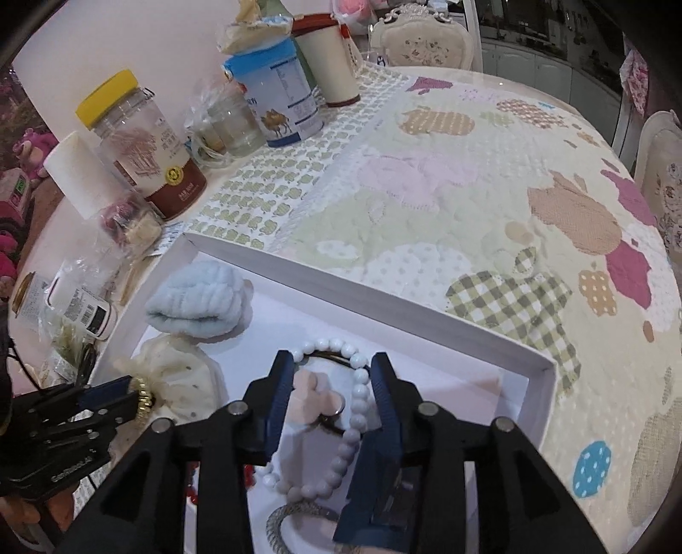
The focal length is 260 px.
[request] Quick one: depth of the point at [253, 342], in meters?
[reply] roughly 0.188 m
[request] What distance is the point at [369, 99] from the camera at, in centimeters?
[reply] roughly 39.0 cm
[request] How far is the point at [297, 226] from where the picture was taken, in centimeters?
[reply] roughly 24.3 cm
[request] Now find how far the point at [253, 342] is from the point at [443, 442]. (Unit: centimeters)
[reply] roughly 15.5 cm
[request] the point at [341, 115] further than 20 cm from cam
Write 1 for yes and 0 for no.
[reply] 1
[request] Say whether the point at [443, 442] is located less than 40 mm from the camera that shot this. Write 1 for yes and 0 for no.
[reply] 0
